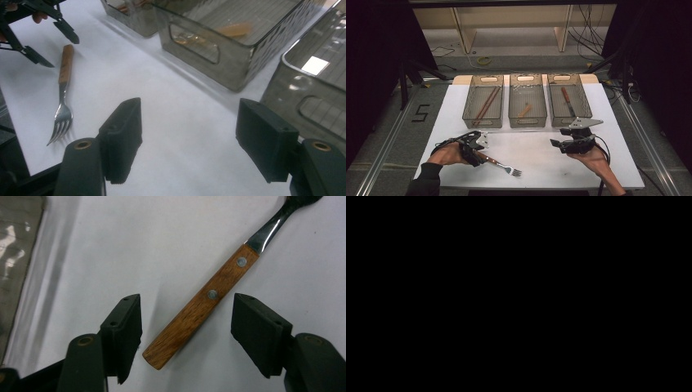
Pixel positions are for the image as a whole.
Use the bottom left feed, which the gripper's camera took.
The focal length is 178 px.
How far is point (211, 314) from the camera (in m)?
0.121
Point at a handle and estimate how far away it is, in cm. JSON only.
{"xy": [204, 306], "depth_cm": 11.2}
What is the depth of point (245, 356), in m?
0.117
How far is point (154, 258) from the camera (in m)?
0.126
